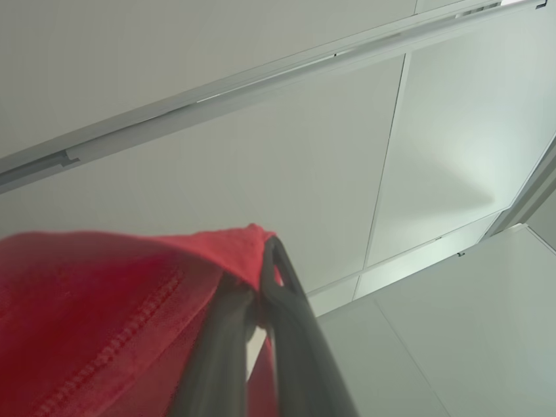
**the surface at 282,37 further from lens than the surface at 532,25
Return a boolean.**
false

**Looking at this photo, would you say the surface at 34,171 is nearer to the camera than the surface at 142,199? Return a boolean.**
true

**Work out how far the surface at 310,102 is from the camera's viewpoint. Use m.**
Roughly 0.710 meters from the viewpoint.

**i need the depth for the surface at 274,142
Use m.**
The surface at 274,142 sits about 0.758 meters away.

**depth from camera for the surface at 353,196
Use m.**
About 1.040 meters from the camera.

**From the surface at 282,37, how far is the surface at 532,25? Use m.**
Best guess: 0.645 meters.

